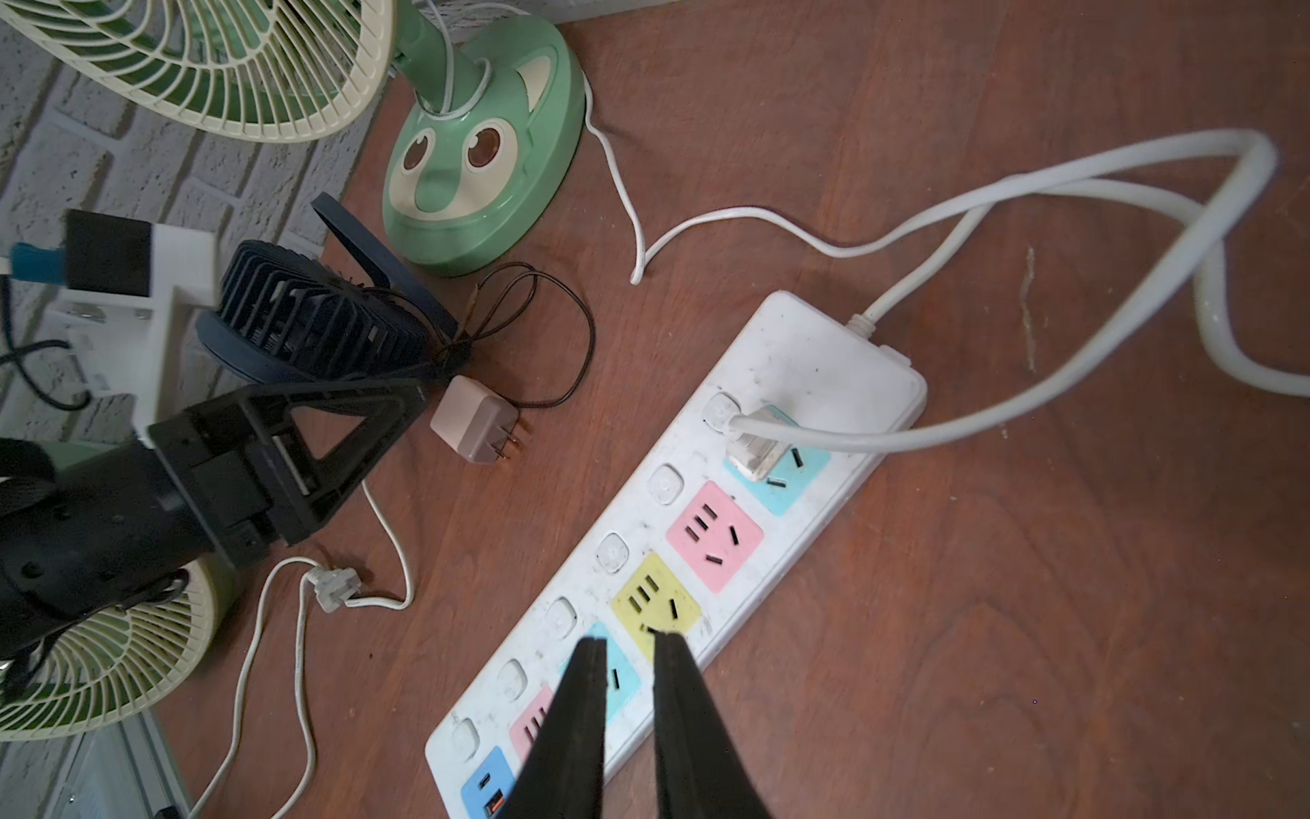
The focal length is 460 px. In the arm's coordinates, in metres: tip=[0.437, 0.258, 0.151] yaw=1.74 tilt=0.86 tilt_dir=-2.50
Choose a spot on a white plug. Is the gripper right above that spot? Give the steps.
White plug: pixel (759, 445)
Going straight down, the gripper lands at: (782, 600)
Error right in the picture ≈ 0.003 m
Error up in the picture ≈ 0.061 m
Picture right, in the arm's axes = (cos(yaw), sin(yaw)) = (cos(1.74), sin(1.74)) = (-0.168, 0.986)
Picture up, in the arm's axes = (-sin(yaw), cos(yaw)) = (-0.986, -0.168)
Move = error right × picture right + error up × picture up = 0.003 × (-0.168, 0.986) + 0.061 × (-0.986, -0.168) = (-0.061, -0.007) m
Target = tip + move = (0.437, 0.258) + (-0.061, -0.007) = (0.376, 0.251) m
Length of the move = √((-0.061)² + (-0.007)²) = 0.061 m
Lined up (within 0.02 m)? 0.061 ≥ 0.02, so no
